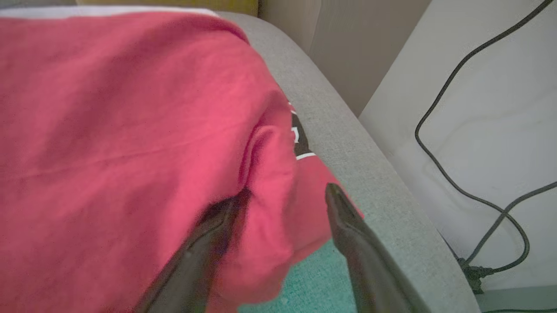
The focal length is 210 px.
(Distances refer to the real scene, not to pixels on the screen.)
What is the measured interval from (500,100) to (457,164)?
0.12 meters

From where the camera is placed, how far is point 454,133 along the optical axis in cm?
38.3

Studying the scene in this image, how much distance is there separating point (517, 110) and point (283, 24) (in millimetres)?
389

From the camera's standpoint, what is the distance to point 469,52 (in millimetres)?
336

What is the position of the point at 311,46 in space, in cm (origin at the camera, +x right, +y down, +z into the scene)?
(5.2, -20.4, 33.8)

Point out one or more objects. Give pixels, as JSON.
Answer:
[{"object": "green glow", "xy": [305, 287]}]

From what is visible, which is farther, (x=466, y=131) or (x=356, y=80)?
(x=356, y=80)

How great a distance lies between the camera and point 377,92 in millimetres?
509

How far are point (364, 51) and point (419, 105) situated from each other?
0.16 m

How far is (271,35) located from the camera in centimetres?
31.6

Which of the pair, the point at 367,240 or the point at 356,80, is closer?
the point at 367,240

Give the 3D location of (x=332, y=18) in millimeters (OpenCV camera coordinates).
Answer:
(81, -234, 317)

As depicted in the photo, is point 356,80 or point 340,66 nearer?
point 340,66

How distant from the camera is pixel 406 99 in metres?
0.46

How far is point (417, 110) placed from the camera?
0.44 metres

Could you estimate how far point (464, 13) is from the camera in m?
0.33

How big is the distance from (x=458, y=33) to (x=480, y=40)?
1.55 inches

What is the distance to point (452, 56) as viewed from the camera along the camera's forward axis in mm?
362
